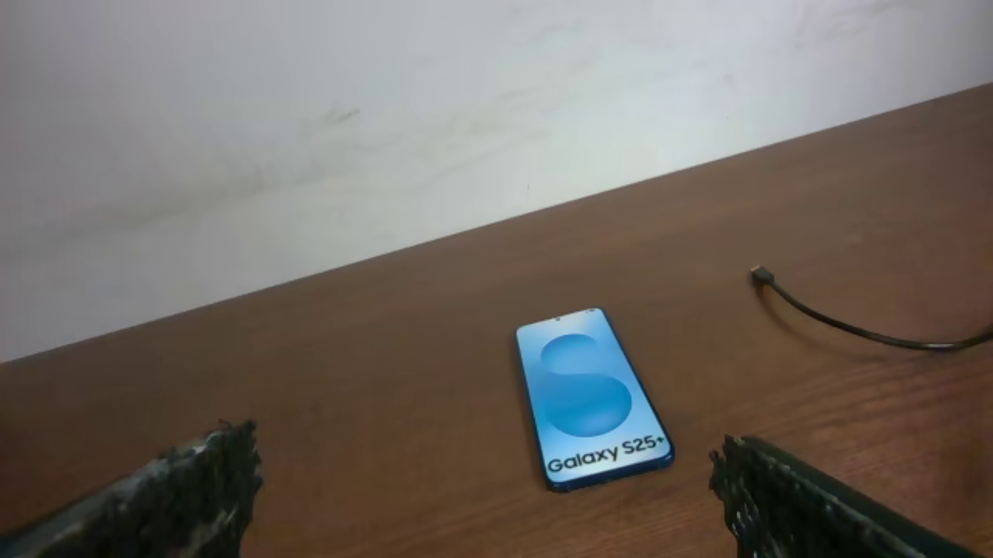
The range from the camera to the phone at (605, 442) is 29.9 centimetres.
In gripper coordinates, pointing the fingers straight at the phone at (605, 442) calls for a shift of 6.5 centimetres right and 14.6 centimetres down.
